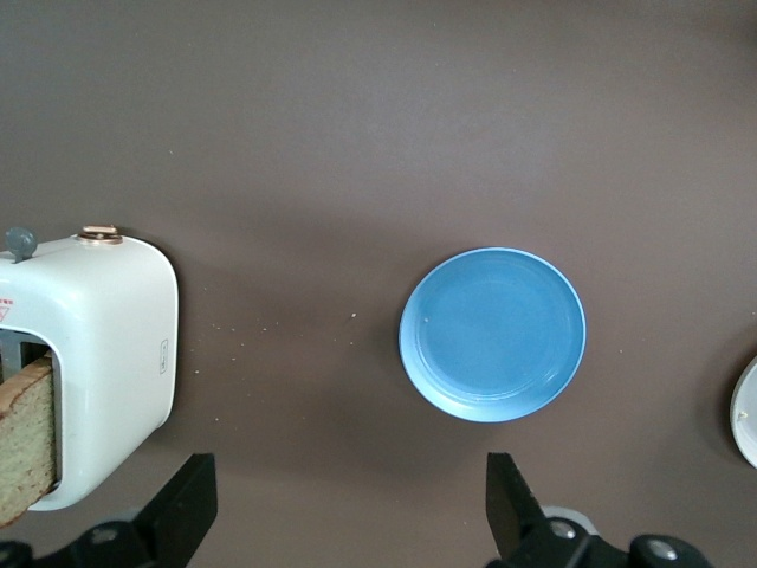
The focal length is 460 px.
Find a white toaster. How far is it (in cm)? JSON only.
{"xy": [92, 296], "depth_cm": 36.9}
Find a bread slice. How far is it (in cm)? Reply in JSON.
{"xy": [27, 407], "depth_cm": 34.8}
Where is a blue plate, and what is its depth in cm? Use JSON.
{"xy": [492, 326], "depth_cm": 50.7}
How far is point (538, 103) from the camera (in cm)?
45.5
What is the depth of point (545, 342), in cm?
50.4
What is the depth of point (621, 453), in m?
0.547
